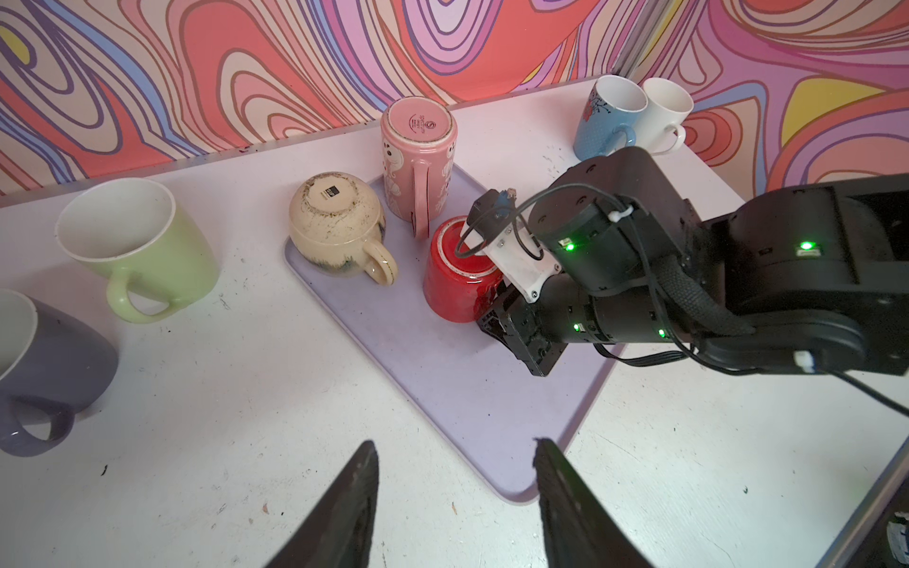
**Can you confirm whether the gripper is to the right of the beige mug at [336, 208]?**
yes

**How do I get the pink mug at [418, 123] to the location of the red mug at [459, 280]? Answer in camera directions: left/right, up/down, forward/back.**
4.6 centimeters right, 16.5 centimeters down, 4.5 centimeters back

